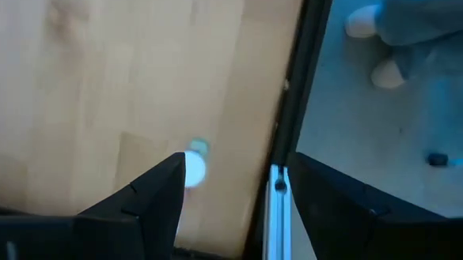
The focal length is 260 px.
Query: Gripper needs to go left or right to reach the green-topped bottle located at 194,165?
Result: left
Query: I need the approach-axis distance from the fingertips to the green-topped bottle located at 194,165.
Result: about 7.8 centimeters
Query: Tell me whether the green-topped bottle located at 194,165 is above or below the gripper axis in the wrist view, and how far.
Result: 4.6 centimeters down
